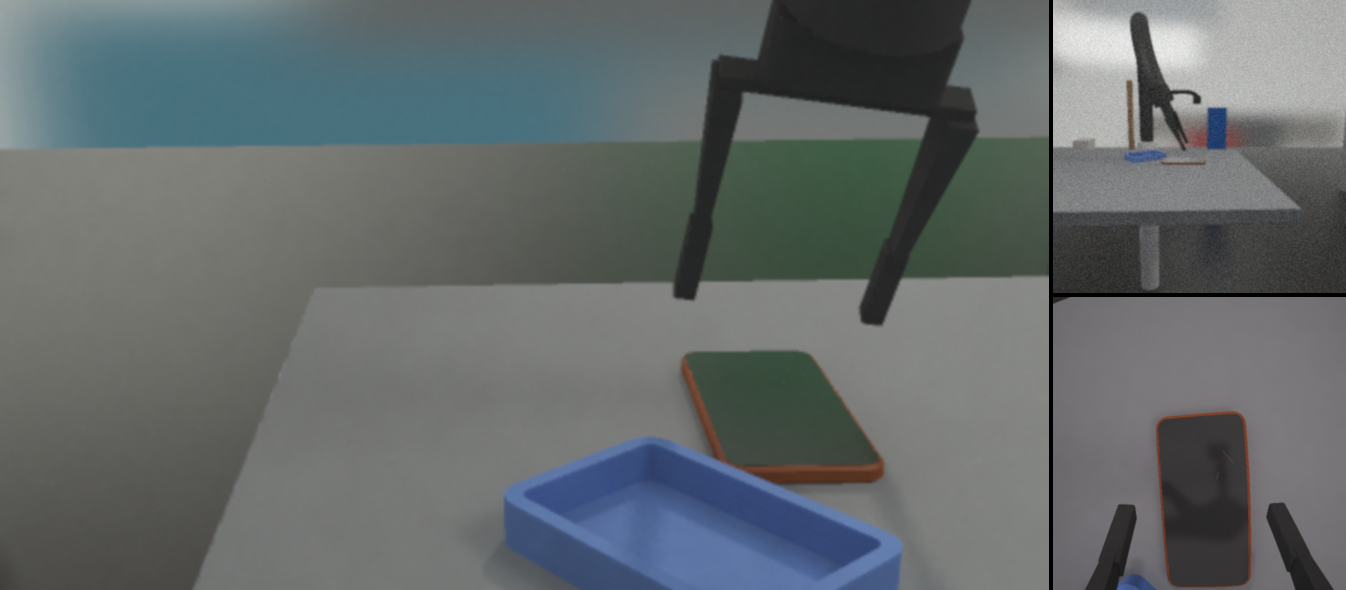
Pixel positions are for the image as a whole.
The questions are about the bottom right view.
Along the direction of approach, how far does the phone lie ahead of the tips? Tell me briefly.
1.6 inches in the pointing direction.
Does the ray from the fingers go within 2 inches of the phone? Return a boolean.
true
